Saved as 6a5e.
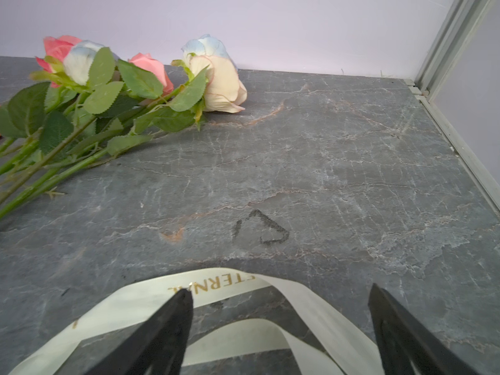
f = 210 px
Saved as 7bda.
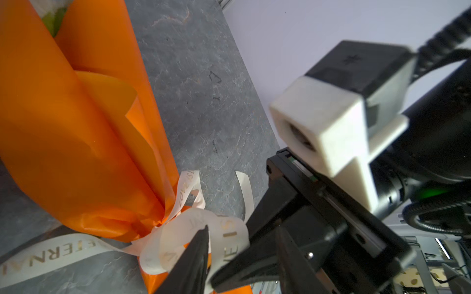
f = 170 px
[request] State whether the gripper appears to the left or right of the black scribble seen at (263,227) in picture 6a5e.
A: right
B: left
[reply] A
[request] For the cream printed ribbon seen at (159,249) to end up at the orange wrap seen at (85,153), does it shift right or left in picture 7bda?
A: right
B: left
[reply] B
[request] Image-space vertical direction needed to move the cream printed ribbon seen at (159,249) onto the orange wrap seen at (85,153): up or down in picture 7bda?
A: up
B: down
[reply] A
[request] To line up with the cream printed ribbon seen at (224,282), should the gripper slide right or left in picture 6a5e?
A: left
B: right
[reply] A
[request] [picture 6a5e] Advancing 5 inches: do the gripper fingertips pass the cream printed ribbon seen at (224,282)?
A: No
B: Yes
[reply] B
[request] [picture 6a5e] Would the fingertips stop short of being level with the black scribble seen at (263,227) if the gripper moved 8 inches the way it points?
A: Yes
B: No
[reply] B
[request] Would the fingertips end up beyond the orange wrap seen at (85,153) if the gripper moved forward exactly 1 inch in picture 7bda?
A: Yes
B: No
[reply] B
